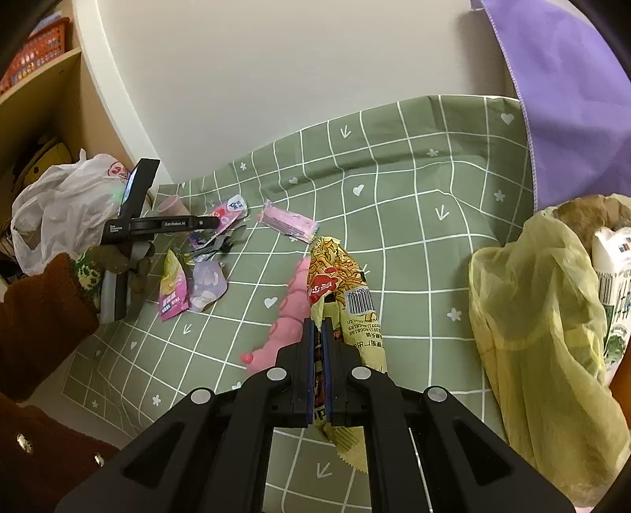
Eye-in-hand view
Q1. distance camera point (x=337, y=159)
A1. around 28.1 cm

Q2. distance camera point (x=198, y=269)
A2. around 32.1 cm

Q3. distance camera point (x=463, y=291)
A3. around 19.3 cm

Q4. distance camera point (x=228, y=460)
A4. around 3.8 cm

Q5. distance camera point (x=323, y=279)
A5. around 14.0 cm

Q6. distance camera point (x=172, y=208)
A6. around 37.0 cm

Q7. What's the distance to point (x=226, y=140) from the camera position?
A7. around 35.2 cm

